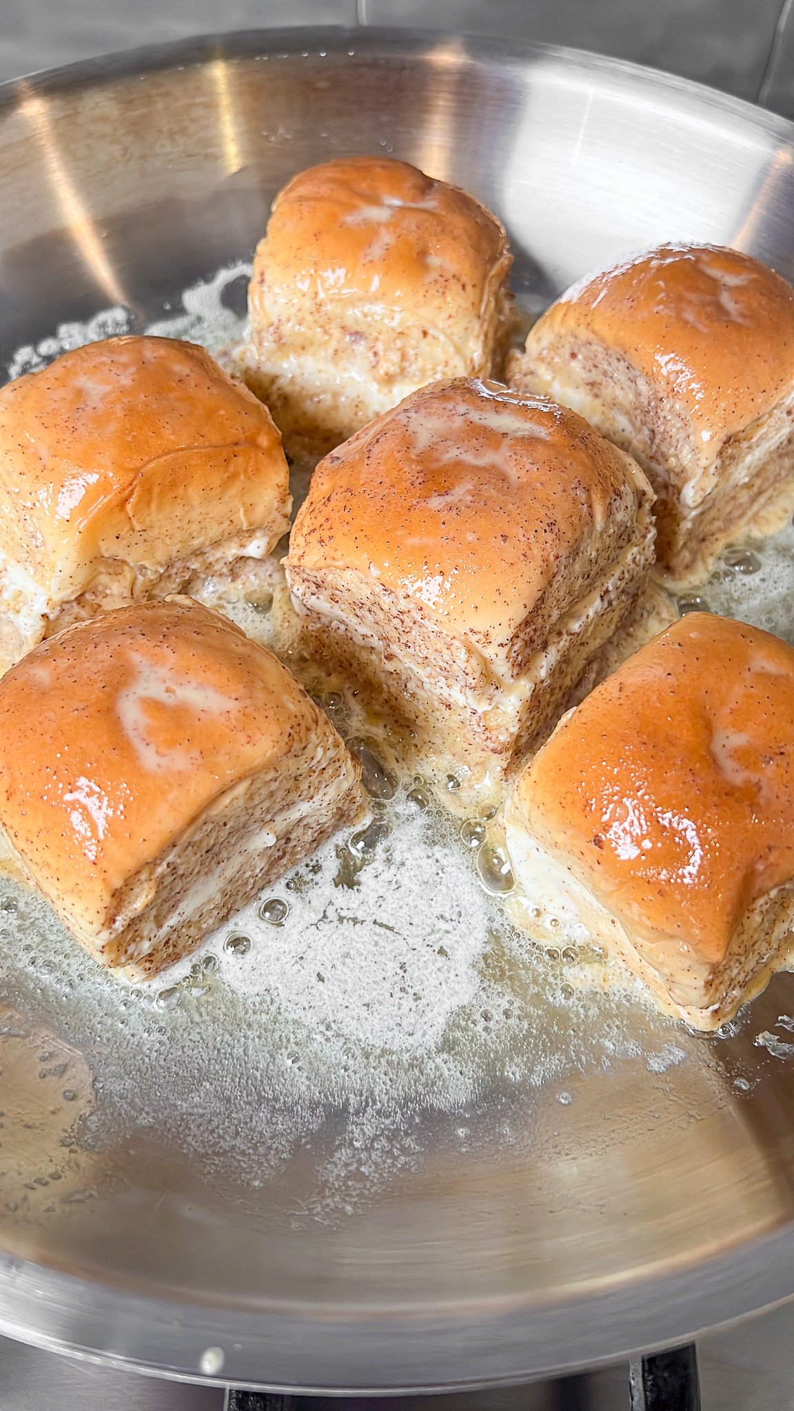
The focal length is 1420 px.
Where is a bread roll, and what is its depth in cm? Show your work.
Location: (471, 565)
Endpoints: (417, 756), (519, 395)
Size in the image = √((519 - 417)² + (756 - 395)²) = 375 px
Physical size ≈ 6.2 cm
Depth = focal length · physical size / size in the image = 1420 · 6.2 / 375 = 23.5 cm
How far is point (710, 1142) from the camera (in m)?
0.219
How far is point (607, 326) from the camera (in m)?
0.257
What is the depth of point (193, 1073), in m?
0.228
